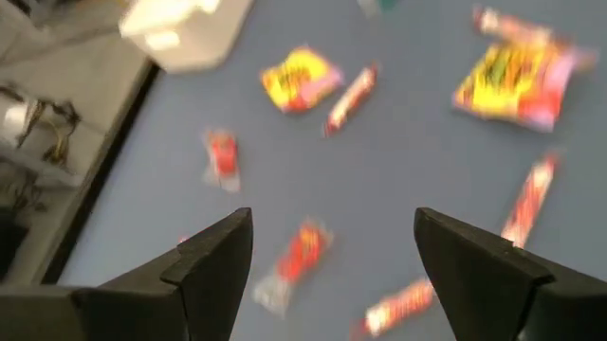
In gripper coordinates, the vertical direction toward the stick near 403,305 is down.
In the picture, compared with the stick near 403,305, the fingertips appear higher.
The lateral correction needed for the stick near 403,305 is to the right.
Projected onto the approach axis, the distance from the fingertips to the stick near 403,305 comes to 64 mm.
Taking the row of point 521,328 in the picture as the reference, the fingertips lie above it.
